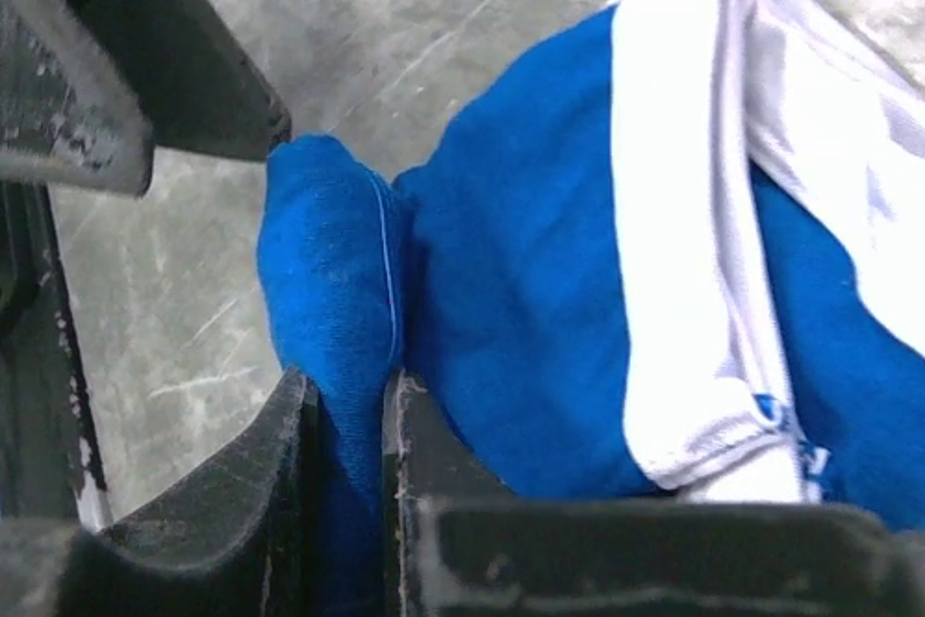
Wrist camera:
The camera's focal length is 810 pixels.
the blue underwear at <506, 271> horizontal side vs hand: right
